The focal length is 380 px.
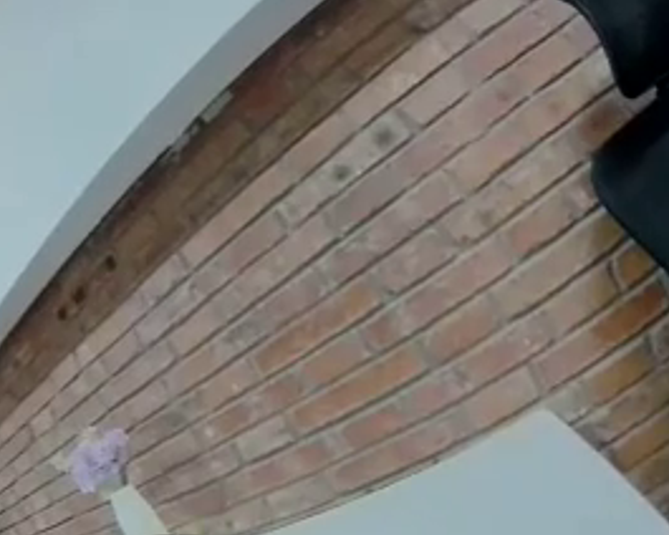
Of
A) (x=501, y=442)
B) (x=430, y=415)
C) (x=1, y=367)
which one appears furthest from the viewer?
(x=1, y=367)

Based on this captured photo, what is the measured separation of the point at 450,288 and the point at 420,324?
6.8cm

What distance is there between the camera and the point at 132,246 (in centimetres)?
70.4

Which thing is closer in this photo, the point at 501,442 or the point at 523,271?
the point at 501,442

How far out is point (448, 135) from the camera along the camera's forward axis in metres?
0.627

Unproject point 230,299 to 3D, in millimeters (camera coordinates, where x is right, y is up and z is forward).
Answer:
(-178, -53, 661)

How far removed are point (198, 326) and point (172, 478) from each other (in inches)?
13.12

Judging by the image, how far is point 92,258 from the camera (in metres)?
0.719

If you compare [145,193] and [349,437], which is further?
[145,193]

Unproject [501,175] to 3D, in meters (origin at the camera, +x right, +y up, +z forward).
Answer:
(0.251, 0.139, 0.610)

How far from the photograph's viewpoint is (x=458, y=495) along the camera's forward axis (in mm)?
462

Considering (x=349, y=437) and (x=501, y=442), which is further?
(x=349, y=437)

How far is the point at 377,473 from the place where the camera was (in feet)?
1.953

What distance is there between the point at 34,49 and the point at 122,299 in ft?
1.917

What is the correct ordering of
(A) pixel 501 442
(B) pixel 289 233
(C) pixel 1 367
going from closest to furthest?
(A) pixel 501 442 → (B) pixel 289 233 → (C) pixel 1 367

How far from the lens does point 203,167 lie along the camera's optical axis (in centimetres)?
68.6

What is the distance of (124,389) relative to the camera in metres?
0.687

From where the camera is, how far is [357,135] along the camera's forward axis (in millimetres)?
648

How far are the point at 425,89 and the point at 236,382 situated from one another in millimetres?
579

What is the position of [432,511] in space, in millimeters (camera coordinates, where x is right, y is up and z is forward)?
(149, -300, 458)

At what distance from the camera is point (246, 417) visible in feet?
2.094

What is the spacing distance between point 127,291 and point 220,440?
0.361 m

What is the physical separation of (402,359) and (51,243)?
2.180 ft
